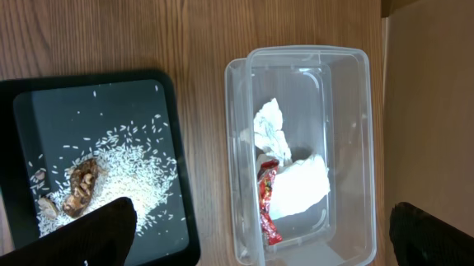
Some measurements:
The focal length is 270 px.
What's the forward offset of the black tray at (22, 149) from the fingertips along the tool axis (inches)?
Approximately 7.4 in.
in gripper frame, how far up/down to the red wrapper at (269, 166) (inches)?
Down: 6.1 in.
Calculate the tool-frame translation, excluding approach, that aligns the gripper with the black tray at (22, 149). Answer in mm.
Left: 282 mm, down: 95 mm.
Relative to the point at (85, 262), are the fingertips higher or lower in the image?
Higher.
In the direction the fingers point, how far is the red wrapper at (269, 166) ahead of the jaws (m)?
Approximately 0.239 m.
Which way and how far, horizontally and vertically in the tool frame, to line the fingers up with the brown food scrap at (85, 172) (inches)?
Left: 8.5 in, down: 5.0 in.
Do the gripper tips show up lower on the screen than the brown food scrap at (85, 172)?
Yes.
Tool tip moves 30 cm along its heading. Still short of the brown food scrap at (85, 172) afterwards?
No.
